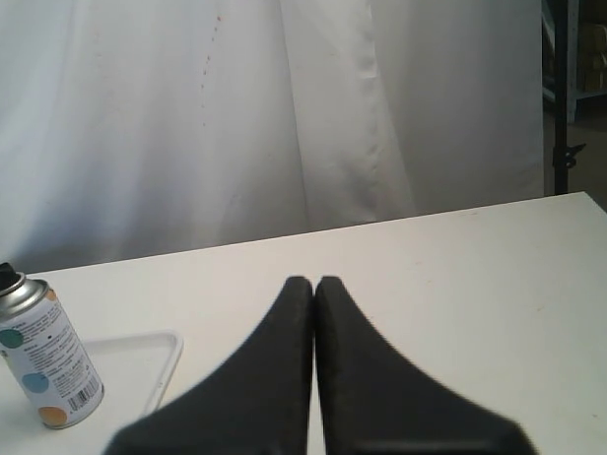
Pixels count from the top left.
Of the two, pixel (151, 410) and pixel (251, 388), which one is farther back?
pixel (151, 410)

How far apart are pixel (151, 410) and the can at (46, 357) in real space, point to point? [cm]
10.3

Give me the depth of the can at (46, 357). [cm]
42.4

